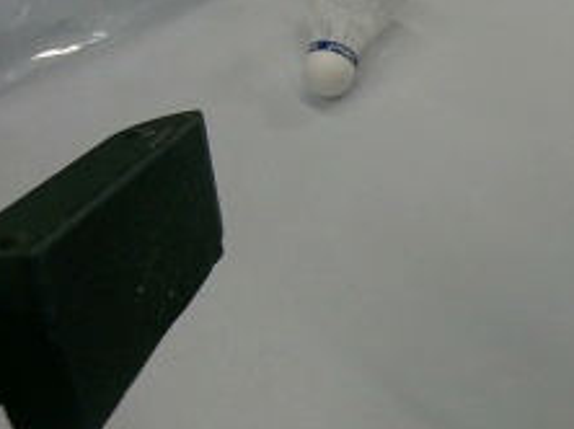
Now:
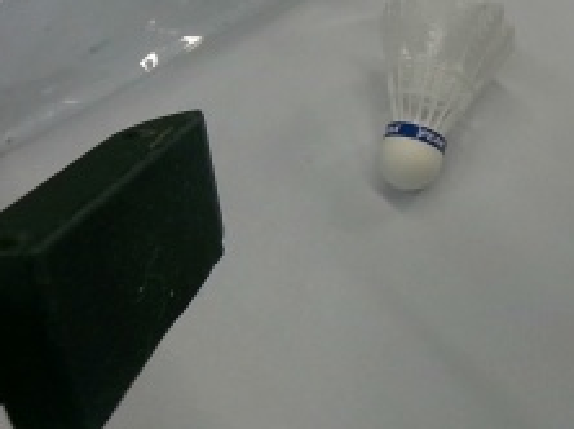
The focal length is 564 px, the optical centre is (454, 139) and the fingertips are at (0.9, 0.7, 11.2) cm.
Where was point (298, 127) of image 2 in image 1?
[238, 66]
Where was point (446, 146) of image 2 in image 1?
[357, 60]
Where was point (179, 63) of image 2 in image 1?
[134, 30]
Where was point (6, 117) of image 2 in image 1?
out of view
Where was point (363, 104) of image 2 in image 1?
[292, 47]
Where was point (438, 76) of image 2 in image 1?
[345, 4]
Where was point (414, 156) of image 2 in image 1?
[331, 65]
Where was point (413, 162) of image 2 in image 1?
[330, 70]
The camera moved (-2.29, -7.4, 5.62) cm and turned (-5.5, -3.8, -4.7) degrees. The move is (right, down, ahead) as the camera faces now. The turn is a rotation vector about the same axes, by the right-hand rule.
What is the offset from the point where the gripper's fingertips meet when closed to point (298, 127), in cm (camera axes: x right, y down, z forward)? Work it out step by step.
In image 1: (238, 66)
Lens distortion: small
Without the rotation = (238, 66) rotated by (5.5, 3.8, 4.7) degrees = (285, -4)
Parallax in y = -4 − 127 = -131 px
Pixels from centre = -4 − 139 = -143 px
Depth = (focal length × move down − pixels from centre × move ahead) / parallax = (564 × (-7.4) − (-143) × 5.62) / (-131) = (-4173.6 − (-803.66)) / (-131) = -3369.94 / (-131) = 25.7 cm
Right of the camera = (x − centre x) × depth / focal length = (298 − 454) × 25.7 / 564 = -7.1 cm
Down from the camera = (y − centre y) × depth / focal length = (127 − 139) × 25.7 / 564 = -0.5 cm
Offset = (right, down, depth) − fingertips = (-7.1, -0.5, 25.7) − (0.9, 0.7, 11.2) = (-8.0, -1.2, 14.5) cm
Between the fingers? no
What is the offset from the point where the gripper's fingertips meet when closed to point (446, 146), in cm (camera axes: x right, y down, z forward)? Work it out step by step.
In image 1: (357, 60)
Lens distortion: small
Without the rotation = (357, 60) rotated by (5.5, 3.8, 4.7) degrees = (403, -1)
Parallax in y = -1 − 146 = -147 px
Pixels from centre = -1 − 139 = -140 px
Depth = (focal length × move down − pixels from centre × move ahead) / parallax = (564 × (-7.4) − (-140) × 5.62) / (-147) = (-4173.6 − (-786.8)) / (-147) = -3386.8 / (-147) = 23.0 cm
Right of the camera = (x − centre x) × depth / focal length = (446 − 454) × 23.0 / 564 = -0.3 cm
Down from the camera = (y − centre y) × depth / focal length = (146 − 139) × 23.0 / 564 = 0.3 cm
Offset = (right, down, depth) − fingertips = (-0.3, 0.3, 23.0) − (0.9, 0.7, 11.2) = (-1.2, -0.4, 11.8) cm
Between the fingers? no
